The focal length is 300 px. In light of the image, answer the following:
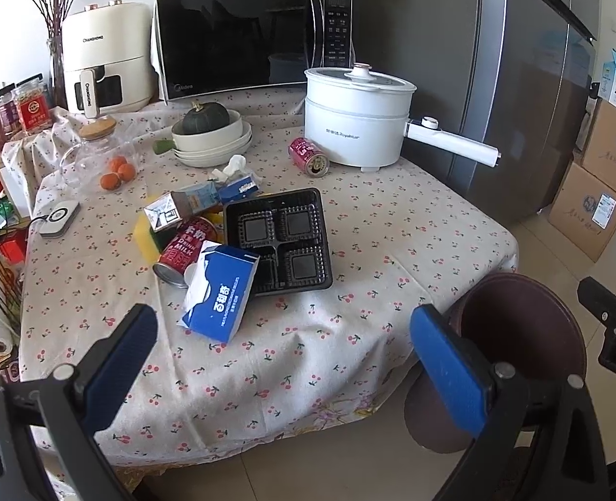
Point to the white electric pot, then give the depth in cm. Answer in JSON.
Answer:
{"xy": [357, 119], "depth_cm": 50.5}

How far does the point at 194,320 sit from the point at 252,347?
0.067 metres

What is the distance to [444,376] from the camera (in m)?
0.088

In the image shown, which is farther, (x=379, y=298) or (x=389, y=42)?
(x=389, y=42)

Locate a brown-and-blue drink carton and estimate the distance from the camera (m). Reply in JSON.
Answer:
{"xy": [183, 208], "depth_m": 0.326}

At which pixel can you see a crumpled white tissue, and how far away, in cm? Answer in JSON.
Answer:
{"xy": [235, 166], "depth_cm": 47.3}

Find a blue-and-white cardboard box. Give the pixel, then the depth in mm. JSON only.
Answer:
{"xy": [222, 296], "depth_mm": 299}

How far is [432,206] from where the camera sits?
1.641 feet

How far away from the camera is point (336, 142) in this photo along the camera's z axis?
0.544m

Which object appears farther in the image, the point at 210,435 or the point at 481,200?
the point at 481,200

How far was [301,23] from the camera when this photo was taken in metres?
0.533

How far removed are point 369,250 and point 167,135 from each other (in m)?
0.519

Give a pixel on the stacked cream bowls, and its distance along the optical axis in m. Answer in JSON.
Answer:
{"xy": [213, 142], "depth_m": 0.522}

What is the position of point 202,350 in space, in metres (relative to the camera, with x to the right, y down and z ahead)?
(-0.107, 0.106, 0.288)

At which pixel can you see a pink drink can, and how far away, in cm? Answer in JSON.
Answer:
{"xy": [309, 156], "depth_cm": 51.7}

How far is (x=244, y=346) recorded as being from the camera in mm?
298

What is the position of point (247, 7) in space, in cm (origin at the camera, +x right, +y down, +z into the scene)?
(-11.5, -50.1, 46.6)

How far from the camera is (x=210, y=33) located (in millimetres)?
478

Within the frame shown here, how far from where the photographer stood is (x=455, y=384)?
0.080 meters

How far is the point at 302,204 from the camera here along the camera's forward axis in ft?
1.147

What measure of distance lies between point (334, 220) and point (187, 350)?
0.276m

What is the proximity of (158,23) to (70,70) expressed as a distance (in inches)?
10.70

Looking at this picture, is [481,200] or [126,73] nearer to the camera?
[126,73]
